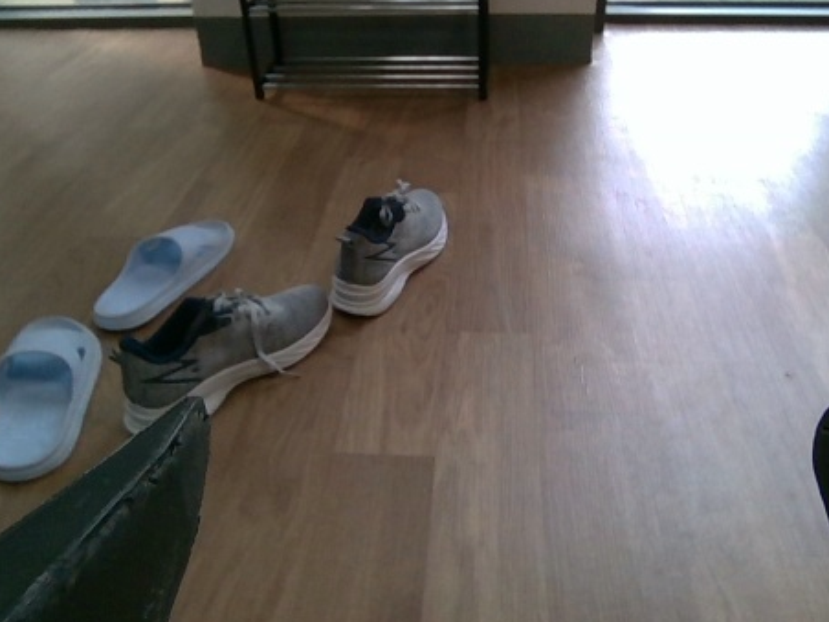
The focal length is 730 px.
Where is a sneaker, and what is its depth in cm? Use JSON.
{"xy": [398, 232], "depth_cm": 92.5}
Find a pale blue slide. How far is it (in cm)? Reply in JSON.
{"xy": [173, 259], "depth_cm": 96.4}
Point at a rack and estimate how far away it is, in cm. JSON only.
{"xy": [266, 4], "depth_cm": 164.2}
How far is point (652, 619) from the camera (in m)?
0.597
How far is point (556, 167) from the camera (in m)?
1.282
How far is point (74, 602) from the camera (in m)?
0.069
